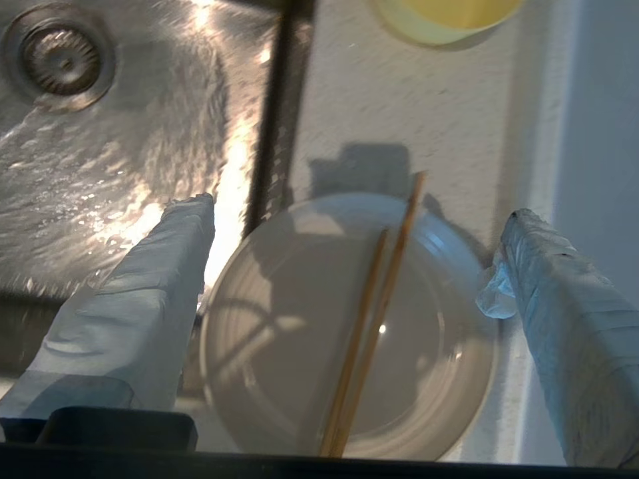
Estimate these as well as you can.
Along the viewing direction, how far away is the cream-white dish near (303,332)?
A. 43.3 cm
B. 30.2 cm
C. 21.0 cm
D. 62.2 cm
B
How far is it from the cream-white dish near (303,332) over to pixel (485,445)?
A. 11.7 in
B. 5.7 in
B
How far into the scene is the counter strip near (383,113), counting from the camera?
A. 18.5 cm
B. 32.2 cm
B
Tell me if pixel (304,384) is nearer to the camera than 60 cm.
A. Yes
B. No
A
